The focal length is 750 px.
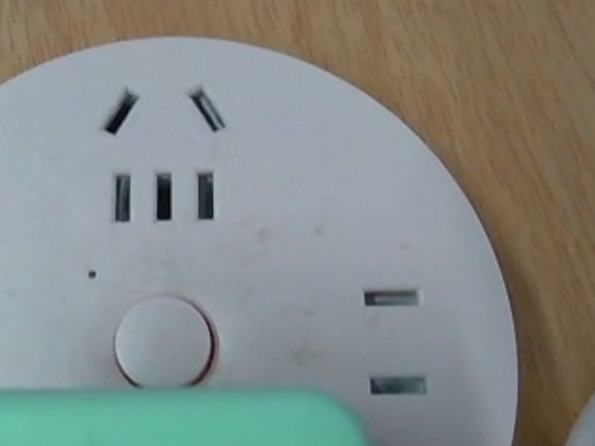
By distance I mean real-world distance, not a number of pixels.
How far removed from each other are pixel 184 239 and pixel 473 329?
0.144 ft

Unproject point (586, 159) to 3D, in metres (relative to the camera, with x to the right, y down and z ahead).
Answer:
(0.054, -0.012, 0.152)

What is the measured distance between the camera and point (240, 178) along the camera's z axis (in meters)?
0.116

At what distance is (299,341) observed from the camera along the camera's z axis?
108 millimetres

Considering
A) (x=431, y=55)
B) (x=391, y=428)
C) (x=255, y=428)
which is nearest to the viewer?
(x=255, y=428)

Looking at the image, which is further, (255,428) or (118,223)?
(118,223)

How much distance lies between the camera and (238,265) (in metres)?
0.111

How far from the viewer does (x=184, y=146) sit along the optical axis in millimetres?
117

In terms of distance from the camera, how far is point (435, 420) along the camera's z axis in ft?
0.346

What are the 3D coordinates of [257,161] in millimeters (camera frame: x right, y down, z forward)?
(-6, -9, 117)

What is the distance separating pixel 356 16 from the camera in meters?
0.160

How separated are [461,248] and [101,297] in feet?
0.176

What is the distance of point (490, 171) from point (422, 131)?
1.5 cm

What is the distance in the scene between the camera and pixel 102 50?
4.78 inches

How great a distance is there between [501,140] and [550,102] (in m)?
0.013

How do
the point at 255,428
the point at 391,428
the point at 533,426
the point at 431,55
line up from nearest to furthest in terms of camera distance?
the point at 255,428 < the point at 391,428 < the point at 533,426 < the point at 431,55

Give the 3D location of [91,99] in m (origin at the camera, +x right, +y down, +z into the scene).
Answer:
(-0.033, -0.020, 0.118)

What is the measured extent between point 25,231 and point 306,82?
5.0cm

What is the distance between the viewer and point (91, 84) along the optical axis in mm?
119

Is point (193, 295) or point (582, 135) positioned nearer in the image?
point (193, 295)

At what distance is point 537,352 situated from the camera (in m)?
0.138

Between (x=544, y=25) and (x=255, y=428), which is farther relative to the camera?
(x=544, y=25)
